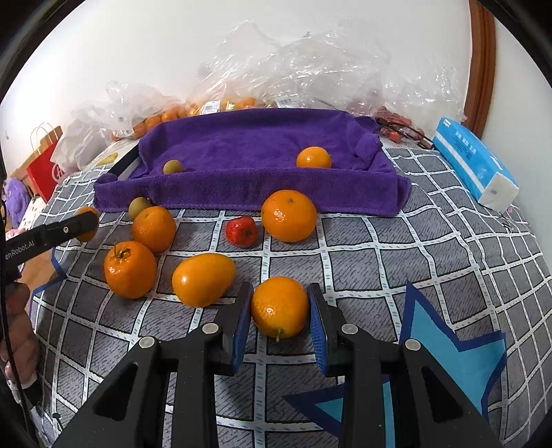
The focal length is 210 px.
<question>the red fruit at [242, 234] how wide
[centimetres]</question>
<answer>2 centimetres.</answer>
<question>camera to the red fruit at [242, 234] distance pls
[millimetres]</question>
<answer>149 millimetres.</answer>
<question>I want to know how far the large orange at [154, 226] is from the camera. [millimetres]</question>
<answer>142 millimetres.</answer>
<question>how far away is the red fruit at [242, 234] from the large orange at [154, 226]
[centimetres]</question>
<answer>7 centimetres.</answer>
